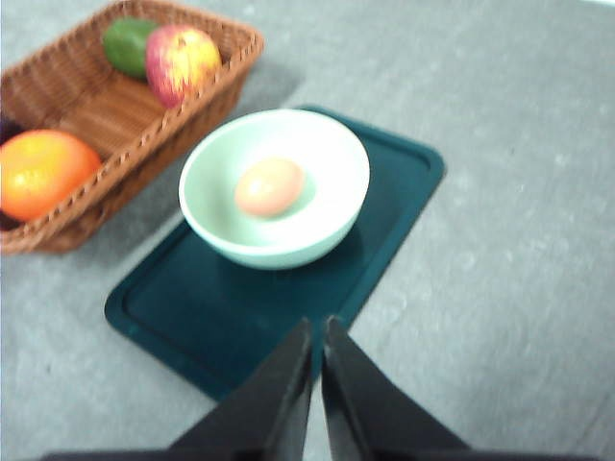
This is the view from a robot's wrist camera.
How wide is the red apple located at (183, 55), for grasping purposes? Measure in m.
0.069 metres
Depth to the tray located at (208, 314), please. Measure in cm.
31.1 centimetres
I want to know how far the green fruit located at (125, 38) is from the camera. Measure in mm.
426 millimetres
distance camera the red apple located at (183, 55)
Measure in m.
0.380 metres
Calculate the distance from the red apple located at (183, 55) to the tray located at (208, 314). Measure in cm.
22.7 centimetres
